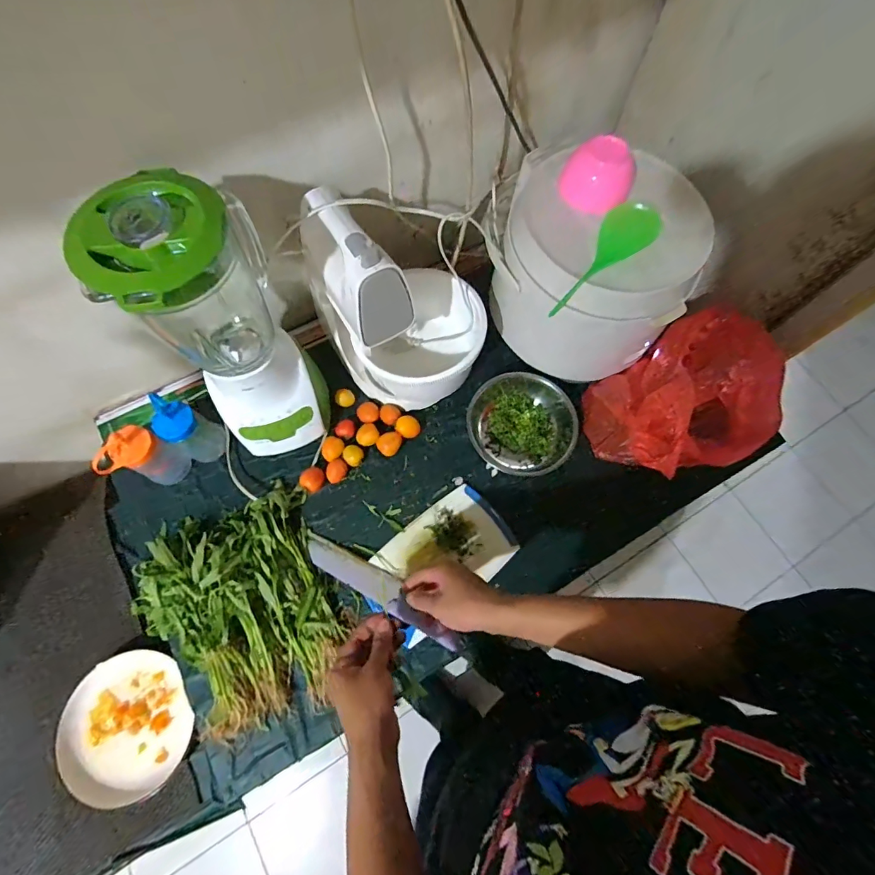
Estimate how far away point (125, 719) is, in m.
0.62
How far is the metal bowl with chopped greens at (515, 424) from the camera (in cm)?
73.5
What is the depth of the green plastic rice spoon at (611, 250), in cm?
56.4
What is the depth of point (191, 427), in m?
0.65
